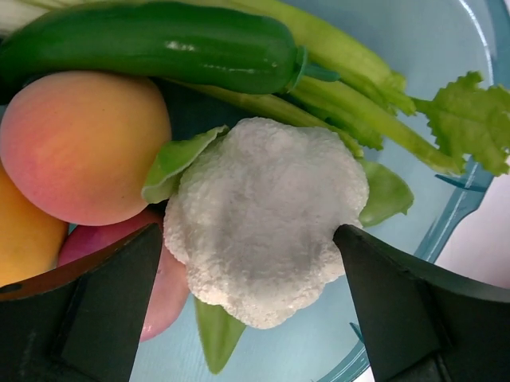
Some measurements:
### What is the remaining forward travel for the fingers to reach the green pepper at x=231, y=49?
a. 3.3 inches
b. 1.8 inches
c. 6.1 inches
b

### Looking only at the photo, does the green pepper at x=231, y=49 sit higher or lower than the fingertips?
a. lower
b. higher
b

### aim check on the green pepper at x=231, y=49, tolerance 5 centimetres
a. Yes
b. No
b

